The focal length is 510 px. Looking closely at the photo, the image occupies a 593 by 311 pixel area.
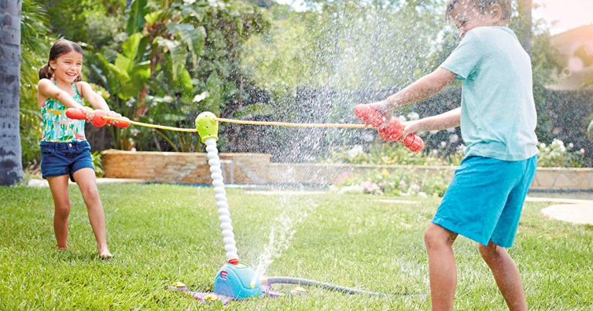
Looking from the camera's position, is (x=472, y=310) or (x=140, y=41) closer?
(x=472, y=310)

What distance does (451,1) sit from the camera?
73.0 inches

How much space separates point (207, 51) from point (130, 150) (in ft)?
8.44

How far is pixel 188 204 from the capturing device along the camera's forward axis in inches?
208

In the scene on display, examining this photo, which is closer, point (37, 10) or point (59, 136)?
point (59, 136)

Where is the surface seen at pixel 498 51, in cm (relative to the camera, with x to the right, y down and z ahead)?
(68, -35, 172)

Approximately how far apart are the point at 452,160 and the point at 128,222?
6867mm

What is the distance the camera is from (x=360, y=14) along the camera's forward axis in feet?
33.5

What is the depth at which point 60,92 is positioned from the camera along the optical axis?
108 inches

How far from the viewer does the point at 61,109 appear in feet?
9.44

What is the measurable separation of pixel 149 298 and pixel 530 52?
10.00 metres

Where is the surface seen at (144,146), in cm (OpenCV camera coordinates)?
(-302, -18, 1017)

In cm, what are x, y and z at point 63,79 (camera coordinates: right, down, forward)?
(-131, -43, 288)

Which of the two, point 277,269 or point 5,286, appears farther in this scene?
point 277,269

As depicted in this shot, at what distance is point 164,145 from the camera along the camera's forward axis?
35.0ft

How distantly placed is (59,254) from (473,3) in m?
2.35

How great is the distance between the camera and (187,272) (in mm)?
2447

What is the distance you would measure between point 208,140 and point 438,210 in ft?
3.17

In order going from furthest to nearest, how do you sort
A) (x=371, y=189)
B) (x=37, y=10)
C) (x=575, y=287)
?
(x=37, y=10) → (x=371, y=189) → (x=575, y=287)

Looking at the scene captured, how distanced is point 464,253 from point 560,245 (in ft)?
2.68

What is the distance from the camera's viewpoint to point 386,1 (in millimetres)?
10148

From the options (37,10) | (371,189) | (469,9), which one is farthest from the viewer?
(37,10)

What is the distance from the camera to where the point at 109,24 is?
41.5 ft
